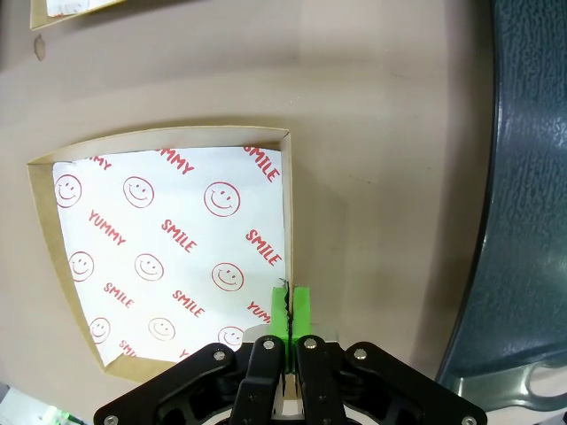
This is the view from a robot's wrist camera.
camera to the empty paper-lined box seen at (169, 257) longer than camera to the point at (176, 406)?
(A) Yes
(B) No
A
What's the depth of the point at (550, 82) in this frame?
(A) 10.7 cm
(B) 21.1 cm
A
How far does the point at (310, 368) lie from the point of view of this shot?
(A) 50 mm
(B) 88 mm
B
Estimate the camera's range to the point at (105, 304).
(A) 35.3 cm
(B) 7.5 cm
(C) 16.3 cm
C
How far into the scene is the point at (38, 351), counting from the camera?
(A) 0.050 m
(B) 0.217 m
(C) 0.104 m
B
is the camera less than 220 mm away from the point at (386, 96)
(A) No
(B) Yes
B
